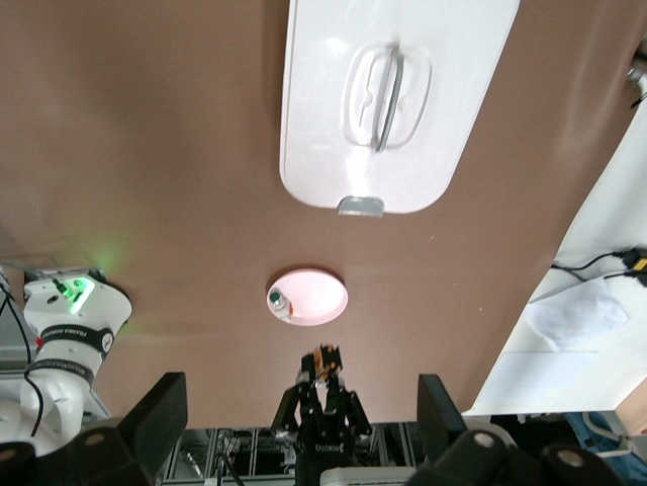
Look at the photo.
60 cm — is the surface at column 465, row 394 closer than that to the camera? Write 1 for yes and 0 for no.

0

200 cm — is the surface at column 320, row 302 closer than that to the camera? Write 1 for yes and 0 for no.

1

100 cm — is the surface at column 368, row 145 closer than that to the camera? Write 1 for yes and 0 for no.

1

150 cm — is the surface at column 237, row 366 closer than that to the camera? Write 1 for yes and 0 for no.

1

170 cm — is the surface at column 515, row 220 closer than that to the camera? Write 1 for yes and 0 for no.

1

